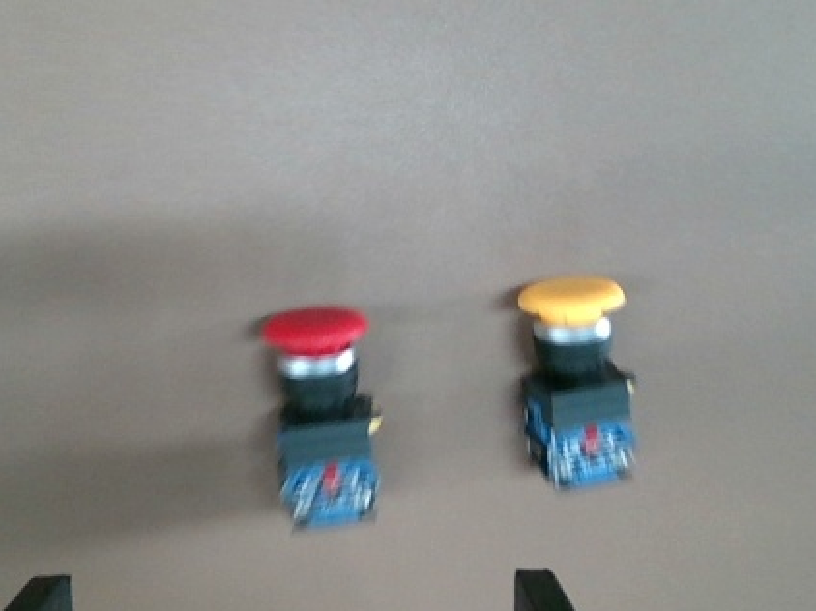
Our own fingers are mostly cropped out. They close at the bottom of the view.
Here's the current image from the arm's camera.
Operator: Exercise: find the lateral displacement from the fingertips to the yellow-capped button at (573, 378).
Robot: Right by 0.098 metres.
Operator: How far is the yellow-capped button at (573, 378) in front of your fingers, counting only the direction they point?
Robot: 0.119 metres.
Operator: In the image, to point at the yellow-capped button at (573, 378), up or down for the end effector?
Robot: Up.
